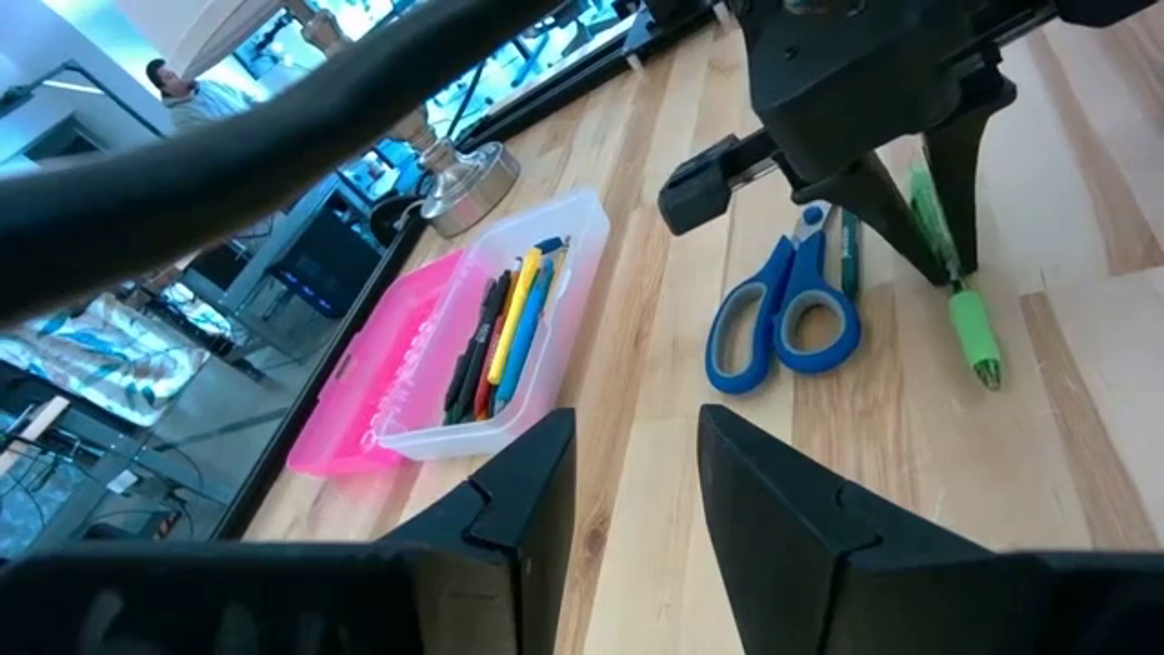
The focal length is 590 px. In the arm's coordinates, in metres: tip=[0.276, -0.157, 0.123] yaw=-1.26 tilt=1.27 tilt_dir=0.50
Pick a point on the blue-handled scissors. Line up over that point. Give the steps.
Blue-handled scissors: at (790, 290)
Going straight down, the gripper lands: below the image
Gap right in the image: about 0.030 m
Gap up in the image: about 0.169 m
Image right, in the arm's axes = (cos(yaw), sin(yaw)) = (cos(-1.26), sin(-1.26)) = (0.306, -0.952)
Image up, in the arm's axes = (-sin(yaw), cos(yaw)) = (0.952, 0.306)
Move = gap right * image right + gap up * image up = 0.030 * (0.306, -0.952) + 0.169 * (0.952, 0.306) = (0.170, 0.023) m
Target = tip + move = (0.276, -0.157) + (0.170, 0.023) = (0.446, -0.134) m
Distance to move = sqrt(0.170^2 + 0.023^2) = 0.172 m
Lined up before the move (within 0.02 m)? 0.172 >= 0.02, so no
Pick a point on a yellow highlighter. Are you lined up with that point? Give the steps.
Yellow highlighter: at (531, 264)
Going straight down, the gripper lands: below the image
Gap right in the image: about -0.138 m
Gap up in the image: about 0.320 m
Image right, in the arm's axes = (cos(yaw), sin(yaw)) = (cos(-1.26), sin(-1.26)) = (0.306, -0.952)
Image up, in the arm's axes = (-sin(yaw), cos(yaw)) = (0.952, 0.306)
Move = gap right * image right + gap up * image up = -0.138 * (0.306, -0.952) + 0.320 * (0.952, 0.306) = (0.262, 0.229) m
Target = tip + move = (0.276, -0.157) + (0.262, 0.229) = (0.538, 0.072) m
Distance to move = sqrt(0.262^2 + 0.229^2) = 0.348 m
Lined up (within 0.02 m)? 0.348 >= 0.02, so no
